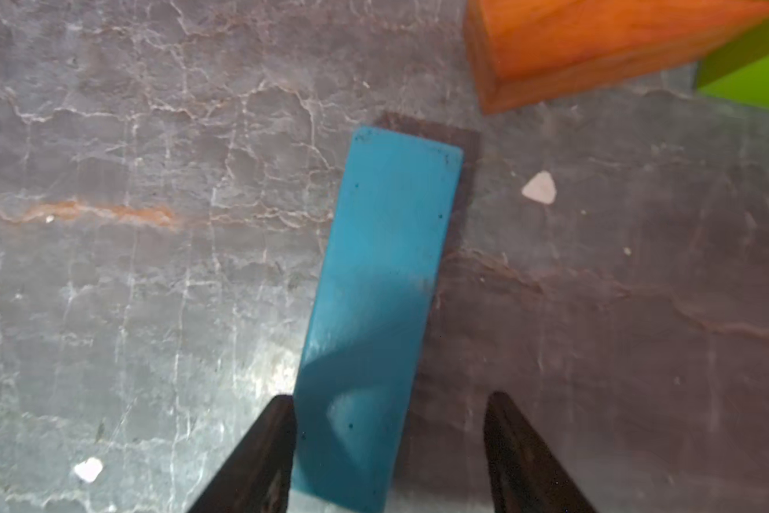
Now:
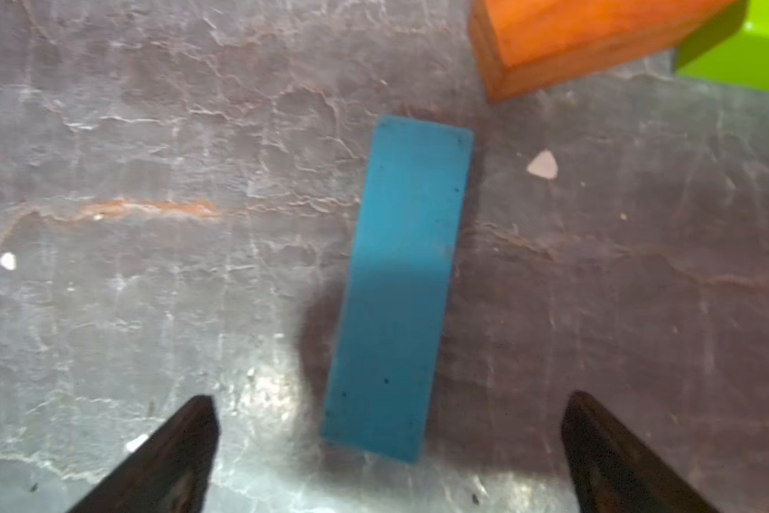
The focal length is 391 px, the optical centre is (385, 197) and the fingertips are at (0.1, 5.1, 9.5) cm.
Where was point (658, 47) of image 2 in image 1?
[679, 61]
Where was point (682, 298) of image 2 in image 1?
[687, 347]
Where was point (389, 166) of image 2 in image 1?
[365, 184]
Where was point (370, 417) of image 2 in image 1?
[330, 464]
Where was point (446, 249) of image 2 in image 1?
[425, 280]
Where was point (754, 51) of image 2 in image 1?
out of view
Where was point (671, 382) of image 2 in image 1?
[669, 439]
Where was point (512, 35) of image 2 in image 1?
[509, 43]
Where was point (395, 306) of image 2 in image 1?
[365, 341]
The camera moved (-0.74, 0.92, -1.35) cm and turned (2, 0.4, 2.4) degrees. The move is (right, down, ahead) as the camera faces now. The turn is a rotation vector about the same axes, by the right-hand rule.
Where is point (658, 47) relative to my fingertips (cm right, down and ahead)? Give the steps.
Same point in image 1: (679, 61)
Lens distortion: small, but non-square pixels can throw off triangulation
Depth by eye ≈ 11.8 cm
Right of the camera ≈ 8.3 cm
Down from the camera ≈ -4.2 cm
Offset = (right, down, depth) − fingertips = (8.3, -4.2, 11.8) − (0.1, 5.1, 9.5) = (8.2, -9.3, 2.3) cm
Between the fingers? no
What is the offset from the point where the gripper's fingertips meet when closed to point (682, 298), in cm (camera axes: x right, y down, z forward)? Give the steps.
Same point in image 1: (687, 347)
Lens distortion: small
Corrected for the turn = (687, 347) rotated by (-2, -0.4, -2.4) degrees = (693, 349)
Disparity in y = 349 − 298 = 51 px
Pixels from centre = 349 − 197 = 152 px
Depth = (focal length × move down − pixels from centre × move ahead) ÷ disparity = (391 × 0.92 − 152 × (-1.35)) ÷ 51 = (359.72 − (-205.2)) ÷ 51 = 564.92 ÷ 51 = 11.1 cm
Right of the camera ≈ 8.5 cm
Down from the camera ≈ 2.7 cm
Offset = (right, down, depth) − fingertips = (8.5, 2.7, 11.1) − (0.1, 5.1, 9.5) = (8.4, -2.4, 1.6) cm
Between the fingers? no
